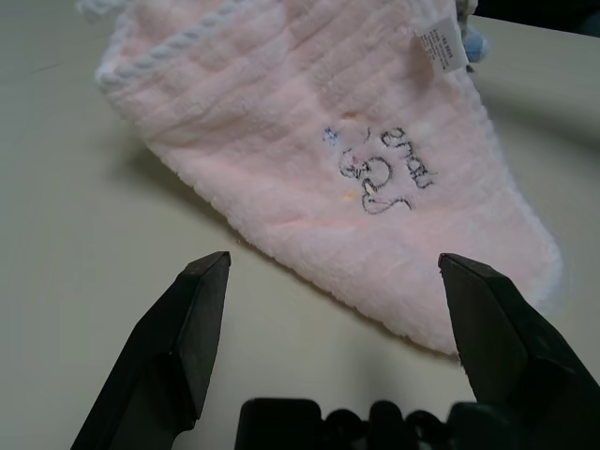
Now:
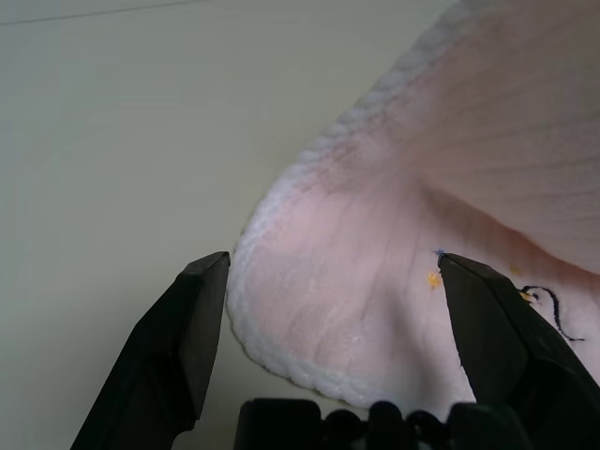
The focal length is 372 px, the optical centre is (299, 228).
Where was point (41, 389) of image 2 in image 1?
[87, 253]
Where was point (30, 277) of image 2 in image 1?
[53, 213]
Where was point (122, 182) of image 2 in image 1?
[89, 160]
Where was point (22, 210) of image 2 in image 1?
[29, 187]
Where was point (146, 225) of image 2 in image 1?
[115, 175]
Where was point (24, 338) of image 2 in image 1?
[65, 237]
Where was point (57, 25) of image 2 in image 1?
out of view
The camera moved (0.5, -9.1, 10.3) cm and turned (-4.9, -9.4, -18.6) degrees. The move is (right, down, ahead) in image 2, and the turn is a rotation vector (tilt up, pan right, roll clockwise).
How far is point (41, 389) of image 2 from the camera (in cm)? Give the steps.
Same point in image 1: (87, 253)
Lens distortion: small
Corrected for the turn = (87, 253) rotated by (4.9, 9.4, 18.6) degrees = (168, 166)
Shift in y = 166 − 389 = -223 px
Pixels from centre = 166 − 228 = -62 px
Depth = (focal length × move down − pixels from centre × move ahead) / shift = (372 × (-9.1) − (-62) × 10.3) / (-223) = (-3385.2 − (-638.6)) / (-223) = -2746.6 / (-223) = 12.3 cm
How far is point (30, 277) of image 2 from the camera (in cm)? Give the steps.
Same point in image 1: (53, 213)
Lens distortion: small
Corrected for the turn = (53, 213) rotated by (4.9, 9.4, 18.6) degrees = (150, 121)
Shift in y = 121 − 277 = -156 px
Pixels from centre = 121 − 228 = -107 px
Depth = (focal length × move down − pixels from centre × move ahead) / shift = (372 × (-9.1) − (-107) × 10.3) / (-156) = (-3385.2 − (-1102.1)) / (-156) = -2283.1 / (-156) = 14.6 cm
